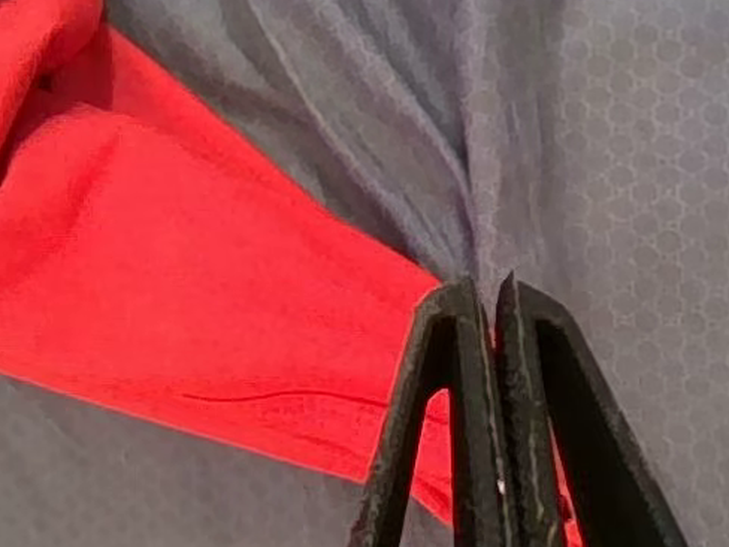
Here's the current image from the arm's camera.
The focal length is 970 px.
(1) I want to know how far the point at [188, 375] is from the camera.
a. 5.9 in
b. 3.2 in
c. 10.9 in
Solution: c
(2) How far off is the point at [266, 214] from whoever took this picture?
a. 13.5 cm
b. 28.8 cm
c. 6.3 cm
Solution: b
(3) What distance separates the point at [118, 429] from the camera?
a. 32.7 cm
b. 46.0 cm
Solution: a
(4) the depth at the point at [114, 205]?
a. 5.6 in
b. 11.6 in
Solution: b
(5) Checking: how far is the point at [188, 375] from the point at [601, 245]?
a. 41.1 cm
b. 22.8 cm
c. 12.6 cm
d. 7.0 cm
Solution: c
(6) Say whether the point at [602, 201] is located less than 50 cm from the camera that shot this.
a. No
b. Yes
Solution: b
